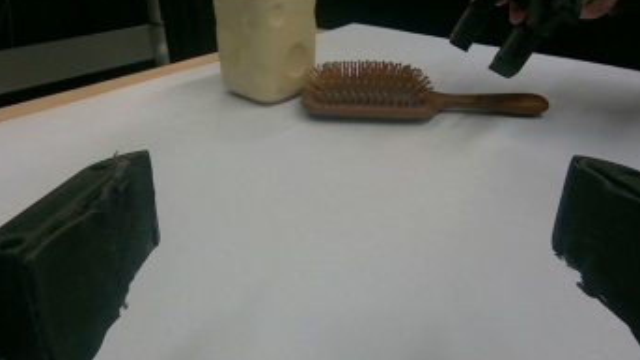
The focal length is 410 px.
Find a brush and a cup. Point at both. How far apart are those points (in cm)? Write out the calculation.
Brush: at (407, 96), depth: about 36.2 cm
Cup: at (262, 40), depth: about 37.5 cm
Offset in the image plane: about 14.3 cm
Depth offset = 37.5 - 36.2 = 1.3 cm
Straight-line distance = sqrt(offset in the image plane^2 + depth offset^2) = sqrt(14.3^2 + 1.3^2) = 14.4 cm
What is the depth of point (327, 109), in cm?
37.6
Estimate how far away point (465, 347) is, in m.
0.174
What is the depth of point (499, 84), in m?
0.479
